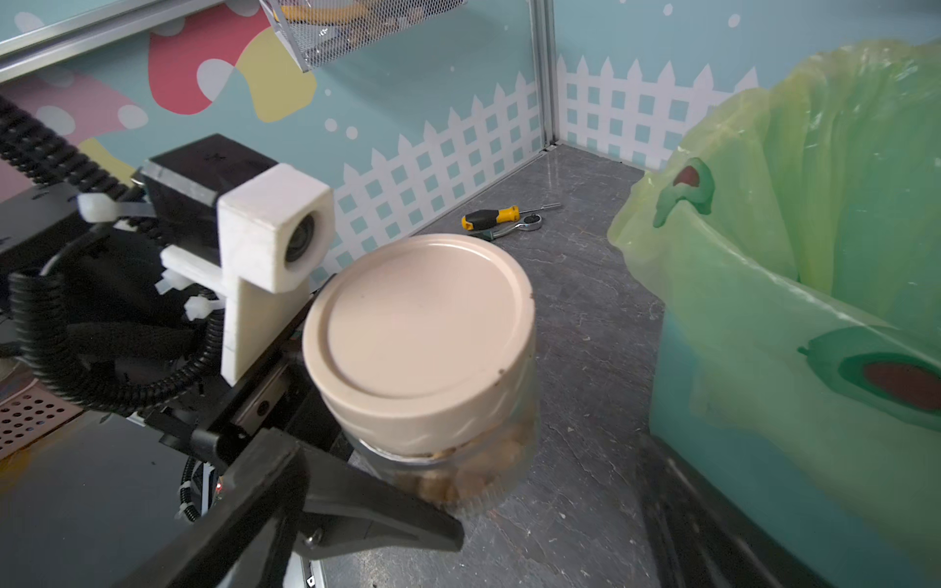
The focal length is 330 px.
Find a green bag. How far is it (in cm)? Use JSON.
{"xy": [779, 233], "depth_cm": 18.7}
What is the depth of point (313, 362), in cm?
10.5
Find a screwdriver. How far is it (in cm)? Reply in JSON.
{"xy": [482, 219], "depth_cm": 61.4}
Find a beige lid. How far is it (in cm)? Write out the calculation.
Pixel: (419, 329)
Opposite edges: (322, 395), (531, 290)
Size in pixels = √((531 - 322)² + (395 - 290)²) = 234 px
True size ≈ 7.2 cm
Depth = focal length · true size / size in pixels = 330 · 7.2 / 234 = 10.2 cm
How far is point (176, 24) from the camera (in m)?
0.428
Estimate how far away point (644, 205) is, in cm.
19.8
